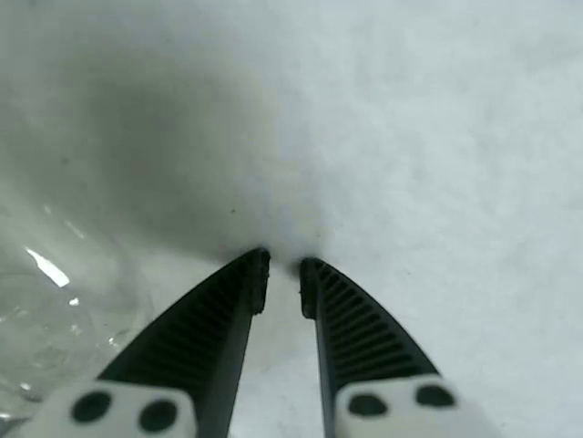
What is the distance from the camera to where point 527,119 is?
10.3 centimetres

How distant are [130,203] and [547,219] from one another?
0.126m

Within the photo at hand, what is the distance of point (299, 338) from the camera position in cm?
16.4

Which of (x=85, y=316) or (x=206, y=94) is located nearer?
(x=206, y=94)

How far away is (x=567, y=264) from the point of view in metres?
0.129

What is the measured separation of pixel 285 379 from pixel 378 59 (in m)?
0.139

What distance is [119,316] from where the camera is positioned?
0.148 m

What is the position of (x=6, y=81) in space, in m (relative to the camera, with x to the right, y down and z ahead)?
(-0.074, -0.035, 0.103)

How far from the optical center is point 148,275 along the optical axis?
0.481ft

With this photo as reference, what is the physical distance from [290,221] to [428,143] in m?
0.047

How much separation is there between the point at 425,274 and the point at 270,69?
0.269ft

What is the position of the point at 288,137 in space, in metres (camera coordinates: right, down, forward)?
(-0.003, -0.022, 0.111)

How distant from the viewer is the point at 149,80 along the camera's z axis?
0.105 meters

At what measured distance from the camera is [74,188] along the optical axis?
0.124 meters

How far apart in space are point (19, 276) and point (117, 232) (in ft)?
0.123

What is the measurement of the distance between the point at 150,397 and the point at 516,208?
0.105 m

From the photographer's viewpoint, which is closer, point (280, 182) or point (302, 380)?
point (280, 182)

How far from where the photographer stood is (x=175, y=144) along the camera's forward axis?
0.377ft

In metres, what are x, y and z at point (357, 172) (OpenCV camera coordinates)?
(0.016, -0.013, 0.116)

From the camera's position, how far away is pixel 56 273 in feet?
0.448

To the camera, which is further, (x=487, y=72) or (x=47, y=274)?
(x=47, y=274)
